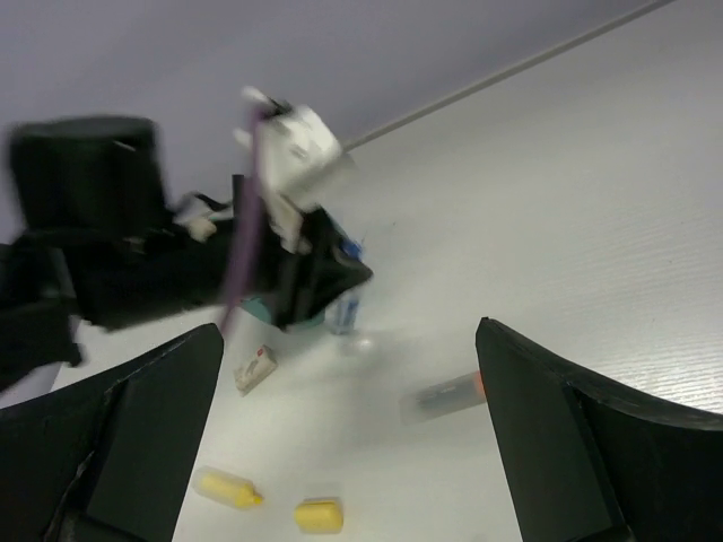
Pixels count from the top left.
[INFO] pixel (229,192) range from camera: 32.7 inches.
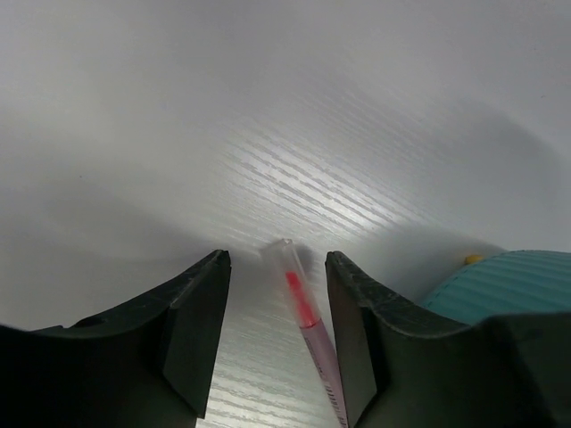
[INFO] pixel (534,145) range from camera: 7.5 inches.
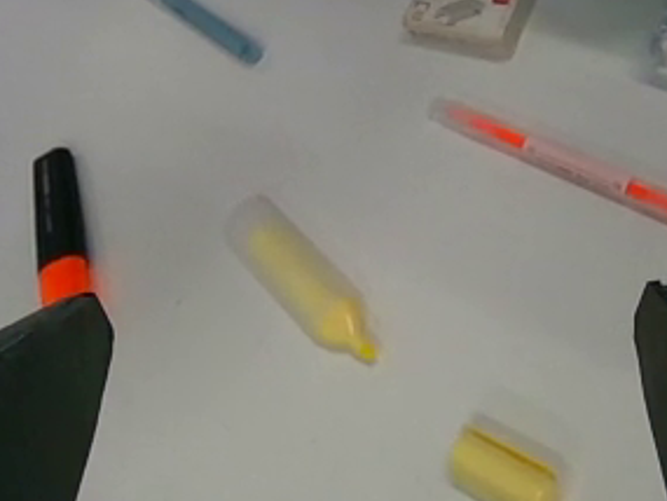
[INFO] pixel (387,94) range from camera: 16.8 inches.
